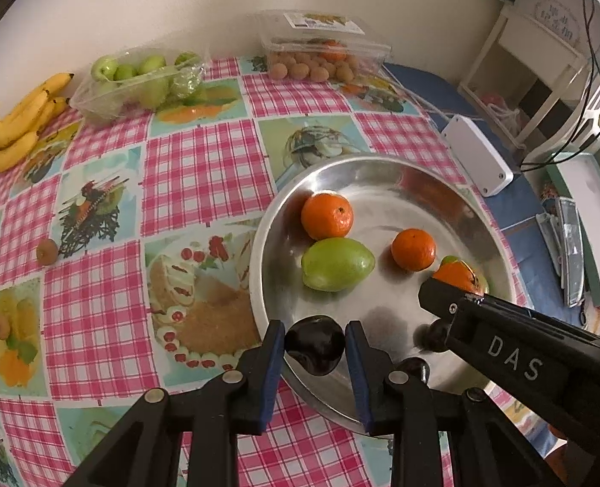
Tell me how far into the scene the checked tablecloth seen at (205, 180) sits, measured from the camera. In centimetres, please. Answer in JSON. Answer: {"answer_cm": 22.4}
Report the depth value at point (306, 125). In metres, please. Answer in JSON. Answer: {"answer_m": 0.272}
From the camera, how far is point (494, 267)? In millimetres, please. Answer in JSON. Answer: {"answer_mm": 199}
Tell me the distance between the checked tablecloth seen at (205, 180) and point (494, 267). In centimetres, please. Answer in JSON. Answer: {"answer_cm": 28.4}
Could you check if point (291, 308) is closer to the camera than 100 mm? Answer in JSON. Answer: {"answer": false}
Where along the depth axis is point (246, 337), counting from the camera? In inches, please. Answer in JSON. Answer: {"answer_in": 6.7}
